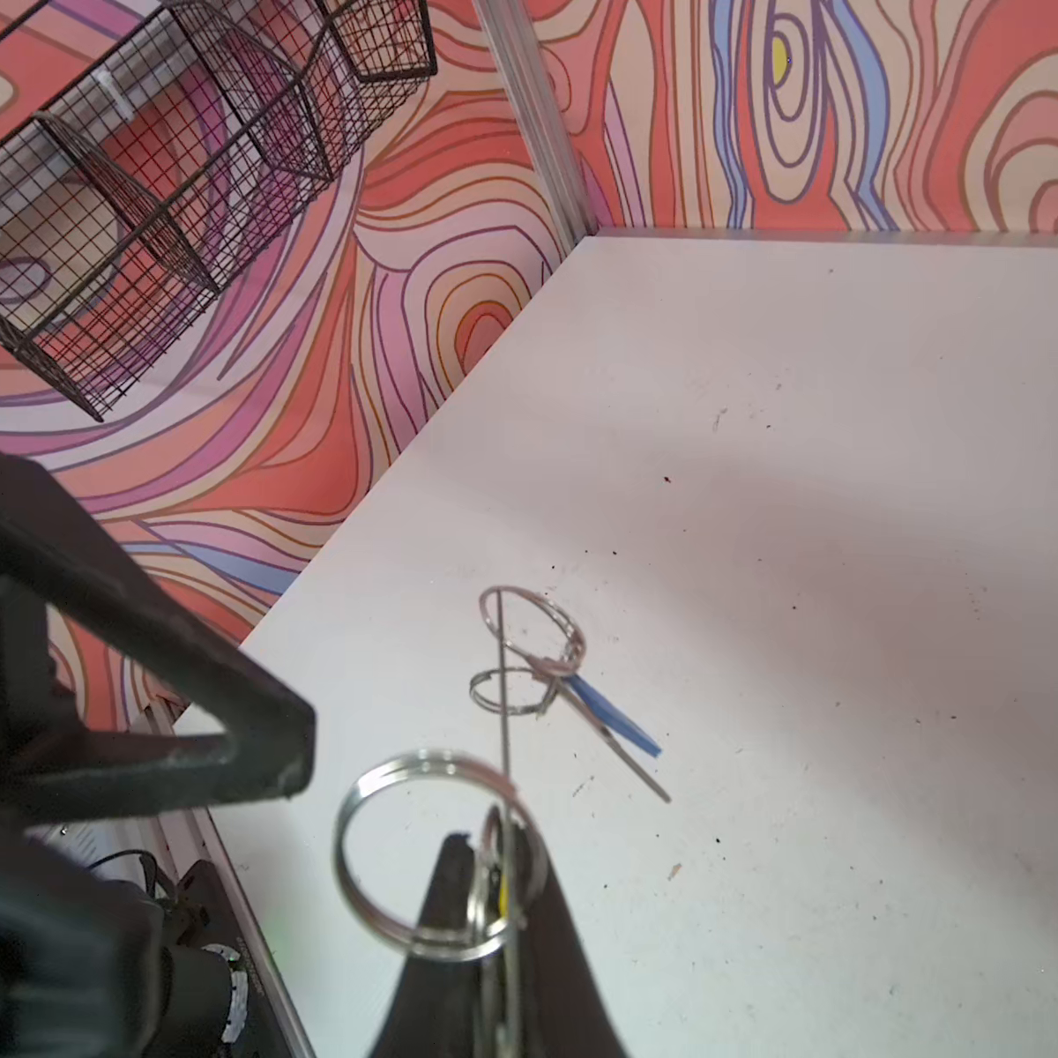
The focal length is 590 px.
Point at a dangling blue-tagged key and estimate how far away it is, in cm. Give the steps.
Pixel: (616, 721)
Edges: (565, 677), (657, 756)
Apparent size = sqrt((657 - 565)^2 + (756 - 677)^2) = 121 px
Physical size: about 7.5 cm
Depth = focal length * physical size / apparent size = 590 * 7.5 / 121 = 36.6 cm
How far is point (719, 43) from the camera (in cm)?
52.4
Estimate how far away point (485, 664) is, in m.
0.459
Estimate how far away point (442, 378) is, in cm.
73.4
